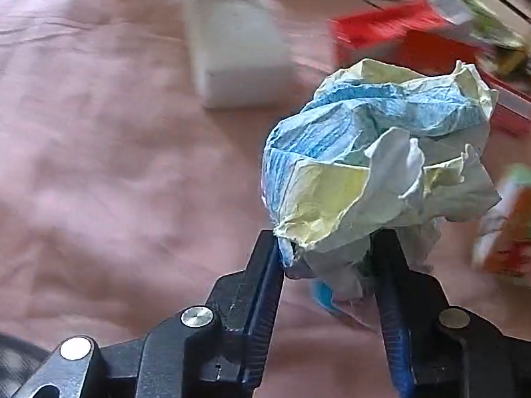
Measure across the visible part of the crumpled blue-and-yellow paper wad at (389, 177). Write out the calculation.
Actual size ≈ 6.0 cm
Edge pixels: (334, 72), (429, 252)
Size in the image = √((429 - 334)² + (252 - 72)²) = 204 px
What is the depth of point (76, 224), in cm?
14.8
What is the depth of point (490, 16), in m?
0.340
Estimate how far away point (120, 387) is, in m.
0.063
